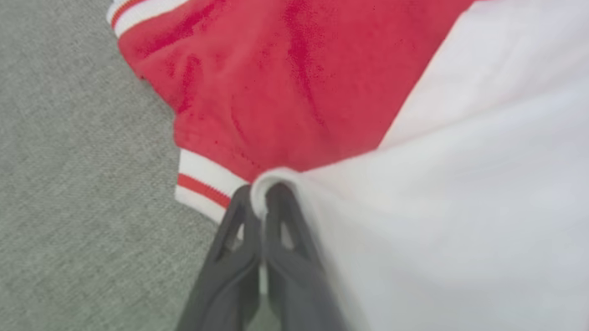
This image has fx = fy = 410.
### What is the distance between the camera and pixel (375, 38)? Tell me briefly.
Looks like 144 millimetres.

### What is the distance between the camera and pixel (187, 221)? Tell me briefly.
Looks like 132 millimetres.

### What is the distance between the camera and pixel (329, 53)? Tell me briefly.
Looks like 144 millimetres.

### What is the distance between the camera and pixel (21, 36)? Tell me briefly.
Looks like 177 millimetres.

### What is the distance between the camera and pixel (357, 109)? Tell me briefly.
Looks like 135 millimetres.

### What is the distance between the camera and pixel (374, 74)? Tell me briefly.
Looks like 139 millimetres.

### How much distance separates the camera from pixel (94, 73)? Tell me briefly.
160 millimetres from the camera.

### Pixel (94, 73) is how far from pixel (329, 53)? Answer in a sentence.
It's about 93 millimetres.

